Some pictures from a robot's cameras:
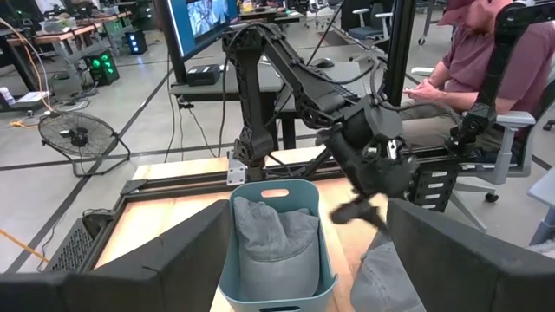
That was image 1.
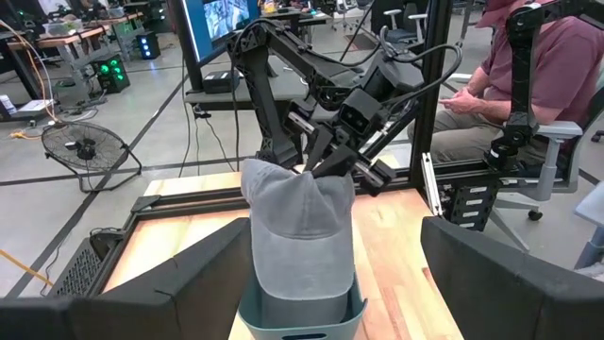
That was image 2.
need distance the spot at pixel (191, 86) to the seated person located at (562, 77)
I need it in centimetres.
134.5

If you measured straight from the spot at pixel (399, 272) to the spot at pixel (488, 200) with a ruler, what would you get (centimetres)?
43.5

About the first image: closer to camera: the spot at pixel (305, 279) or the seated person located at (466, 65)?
spot at pixel (305, 279)

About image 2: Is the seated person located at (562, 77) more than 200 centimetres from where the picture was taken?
No.

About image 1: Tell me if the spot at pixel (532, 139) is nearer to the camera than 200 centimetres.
Yes.

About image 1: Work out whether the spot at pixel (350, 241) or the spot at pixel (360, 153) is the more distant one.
spot at pixel (350, 241)

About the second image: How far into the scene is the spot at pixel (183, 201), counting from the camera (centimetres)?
81.8

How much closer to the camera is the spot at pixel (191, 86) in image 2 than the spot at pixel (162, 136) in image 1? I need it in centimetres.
191.0

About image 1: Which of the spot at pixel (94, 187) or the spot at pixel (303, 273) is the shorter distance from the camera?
spot at pixel (303, 273)

